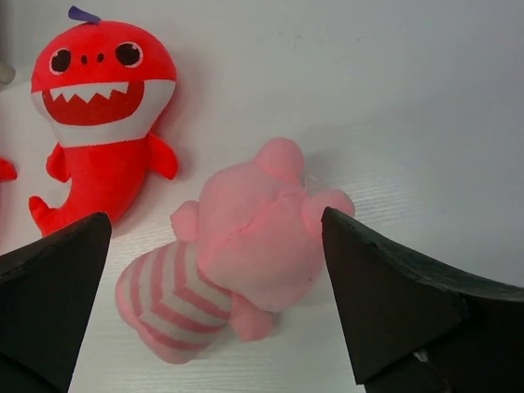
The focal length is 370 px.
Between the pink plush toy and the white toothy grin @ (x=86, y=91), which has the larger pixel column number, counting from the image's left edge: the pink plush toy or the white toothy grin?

The pink plush toy.

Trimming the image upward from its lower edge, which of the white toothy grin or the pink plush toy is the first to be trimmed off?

The pink plush toy.

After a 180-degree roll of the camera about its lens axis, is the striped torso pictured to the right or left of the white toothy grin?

Left.

